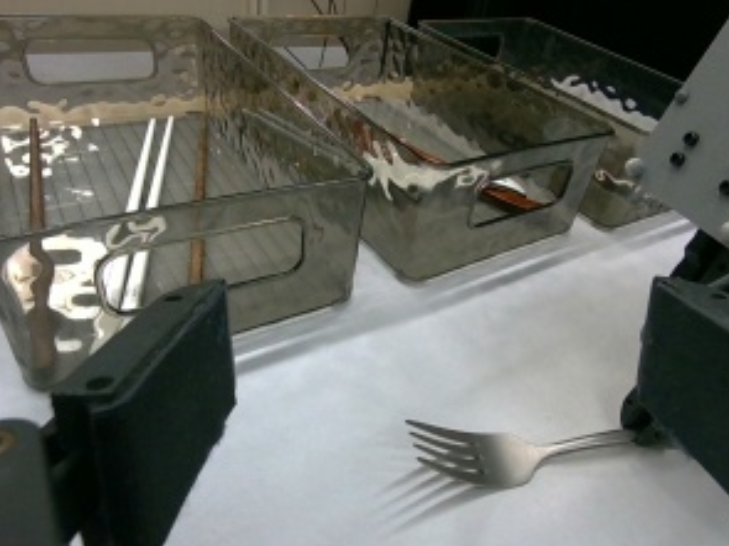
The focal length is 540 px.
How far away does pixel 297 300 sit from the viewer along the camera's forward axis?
265 millimetres

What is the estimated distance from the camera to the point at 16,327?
20.1 cm

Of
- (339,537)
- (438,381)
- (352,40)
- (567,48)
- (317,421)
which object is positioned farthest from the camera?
(567,48)

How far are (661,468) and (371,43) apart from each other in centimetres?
42.3

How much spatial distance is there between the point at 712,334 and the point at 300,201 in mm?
174

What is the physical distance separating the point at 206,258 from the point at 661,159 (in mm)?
224

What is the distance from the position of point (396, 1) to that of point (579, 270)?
4.064ft

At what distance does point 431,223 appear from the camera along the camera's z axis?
0.281m

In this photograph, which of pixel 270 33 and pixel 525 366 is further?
pixel 270 33

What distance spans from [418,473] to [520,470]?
0.140 ft

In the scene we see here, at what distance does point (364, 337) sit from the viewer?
0.269m

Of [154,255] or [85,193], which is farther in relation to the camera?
[85,193]

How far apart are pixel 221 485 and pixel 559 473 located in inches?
5.32

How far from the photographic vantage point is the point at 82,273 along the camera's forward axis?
0.652 ft

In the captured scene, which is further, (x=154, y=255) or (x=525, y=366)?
(x=154, y=255)

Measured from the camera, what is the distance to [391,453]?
218 mm

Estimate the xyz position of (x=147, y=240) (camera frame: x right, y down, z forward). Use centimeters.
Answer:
(-8.0, -1.2, 20.3)

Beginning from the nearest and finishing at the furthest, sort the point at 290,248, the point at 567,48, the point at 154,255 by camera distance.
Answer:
the point at 154,255 → the point at 290,248 → the point at 567,48

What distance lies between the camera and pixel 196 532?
7.29 inches

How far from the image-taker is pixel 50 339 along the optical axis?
8.24 inches

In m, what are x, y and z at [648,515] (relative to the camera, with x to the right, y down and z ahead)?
(0.114, 0.097, 0.207)

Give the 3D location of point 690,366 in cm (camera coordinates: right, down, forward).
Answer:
(5.3, 1.5, 8.3)

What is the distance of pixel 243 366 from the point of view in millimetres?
246
